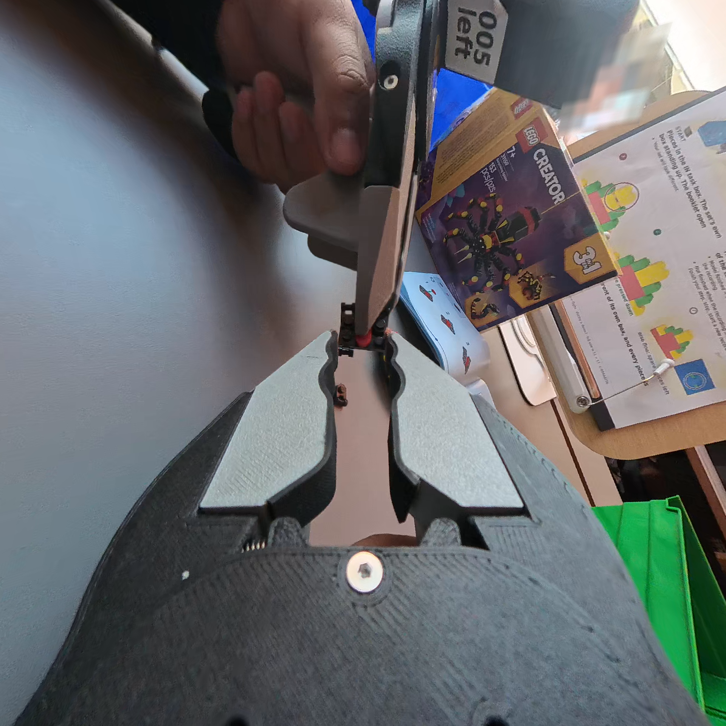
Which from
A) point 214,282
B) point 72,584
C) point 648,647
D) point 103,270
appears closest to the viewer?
point 648,647

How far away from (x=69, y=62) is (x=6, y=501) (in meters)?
0.202

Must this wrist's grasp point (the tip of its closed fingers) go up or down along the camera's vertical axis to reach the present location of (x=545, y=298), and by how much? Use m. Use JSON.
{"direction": "up", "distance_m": 0.046}

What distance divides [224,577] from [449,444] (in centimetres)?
5.5

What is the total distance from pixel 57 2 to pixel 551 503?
304mm

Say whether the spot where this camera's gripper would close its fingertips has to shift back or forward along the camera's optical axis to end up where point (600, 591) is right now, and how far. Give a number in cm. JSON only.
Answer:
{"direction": "back", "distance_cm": 10.2}

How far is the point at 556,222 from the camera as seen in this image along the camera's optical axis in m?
0.264

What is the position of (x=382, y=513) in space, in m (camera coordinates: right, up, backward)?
(0.013, -0.095, -0.192)

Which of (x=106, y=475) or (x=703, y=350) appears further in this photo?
(x=703, y=350)

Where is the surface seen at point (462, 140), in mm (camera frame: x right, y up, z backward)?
(99, 222, -304)

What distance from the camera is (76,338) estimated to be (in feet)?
0.393

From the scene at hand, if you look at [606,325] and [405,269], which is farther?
[606,325]

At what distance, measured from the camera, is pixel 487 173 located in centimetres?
29.4

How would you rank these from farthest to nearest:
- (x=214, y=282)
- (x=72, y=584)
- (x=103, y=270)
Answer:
(x=214, y=282)
(x=103, y=270)
(x=72, y=584)

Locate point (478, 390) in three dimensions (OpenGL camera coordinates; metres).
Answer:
(0.119, -0.029, -0.316)

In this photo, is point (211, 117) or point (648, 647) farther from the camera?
point (211, 117)

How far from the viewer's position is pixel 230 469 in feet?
0.232

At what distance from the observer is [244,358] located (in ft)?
0.536

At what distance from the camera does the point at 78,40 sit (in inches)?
6.18

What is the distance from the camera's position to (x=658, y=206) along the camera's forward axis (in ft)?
1.021

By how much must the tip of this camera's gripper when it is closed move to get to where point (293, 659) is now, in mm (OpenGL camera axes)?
(-9, -54, 112)

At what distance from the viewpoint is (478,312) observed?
0.326 m

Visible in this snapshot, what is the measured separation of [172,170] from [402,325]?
188 mm

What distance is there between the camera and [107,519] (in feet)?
0.360

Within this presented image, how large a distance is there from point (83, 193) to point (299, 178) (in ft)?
0.331

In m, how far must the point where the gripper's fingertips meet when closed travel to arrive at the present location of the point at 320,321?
0.063

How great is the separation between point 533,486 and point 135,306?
165mm
